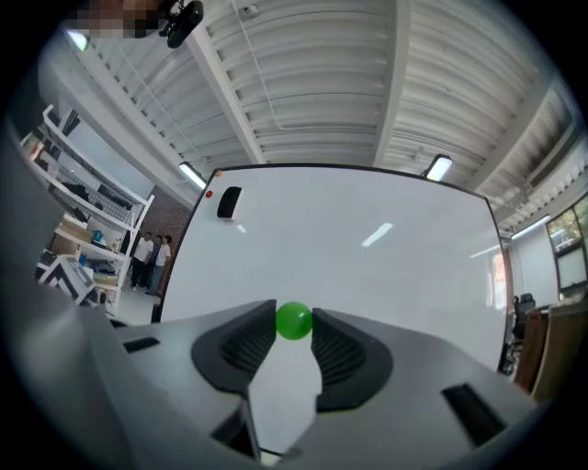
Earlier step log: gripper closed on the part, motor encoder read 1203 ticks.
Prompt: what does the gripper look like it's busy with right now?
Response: It seems to be holding a small round green object up in front of the whiteboard, maybe to place it there.

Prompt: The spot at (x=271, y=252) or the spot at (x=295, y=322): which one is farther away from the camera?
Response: spot at (x=271, y=252)

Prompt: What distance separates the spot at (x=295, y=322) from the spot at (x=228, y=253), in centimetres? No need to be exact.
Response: 32

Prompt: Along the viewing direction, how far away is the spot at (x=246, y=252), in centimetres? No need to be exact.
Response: 36

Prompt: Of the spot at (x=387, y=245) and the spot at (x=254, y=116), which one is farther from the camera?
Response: spot at (x=254, y=116)

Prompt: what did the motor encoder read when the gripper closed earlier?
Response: 1203 ticks

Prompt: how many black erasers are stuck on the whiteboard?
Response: There is one, near the board's upper left corner.

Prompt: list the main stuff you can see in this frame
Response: A whiteboard with an eraser and a small red dot on it, gripper fingers with a green round object, white shelving, some people, ceiling lights and a window.

